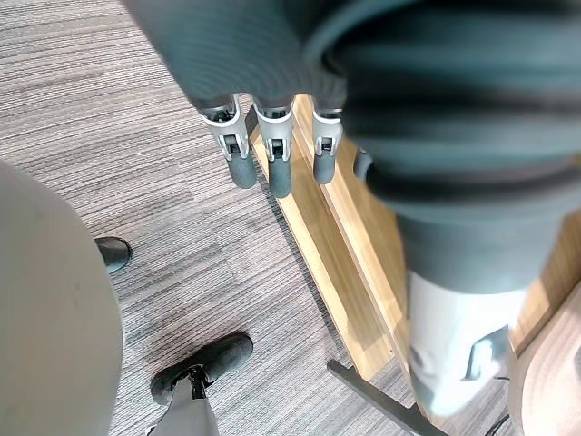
1. Please give distance of the surface at x=249, y=241 from the grey carpet located at x=137, y=137.
(1) 278 centimeters (2) 61 centimeters (3) 130 centimeters (4) 28 centimeters
(4) 28 centimeters
2. the surface at x=196, y=328 further than 130 centimeters from cam
(1) No (2) Yes
(1) No
3. What's the difference between how far the grey carpet located at x=137, y=137 is and how far the surface at x=296, y=24 is from the camera?
(1) 45 centimeters (2) 15 centimeters (3) 26 centimeters (4) 80 centimeters
(1) 45 centimeters
4. please estimate depth for the surface at x=384, y=106
Roughly is fine.
5 centimeters
5. Depth of the surface at x=243, y=64 from the viewer?
(1) 2 centimeters (2) 7 centimeters (3) 1 centimeter (4) 4 centimeters
(2) 7 centimeters
6. Tell me the distance from the viewpoint to the surface at x=142, y=174.
(1) 50 centimeters (2) 33 centimeters (3) 121 centimeters (4) 78 centimeters
(1) 50 centimeters
7. Report the point-to-point distance between the surface at x=41, y=92 and the surface at x=384, y=106.
(1) 17 centimeters (2) 33 centimeters (3) 125 centimeters (4) 64 centimeters
(4) 64 centimeters
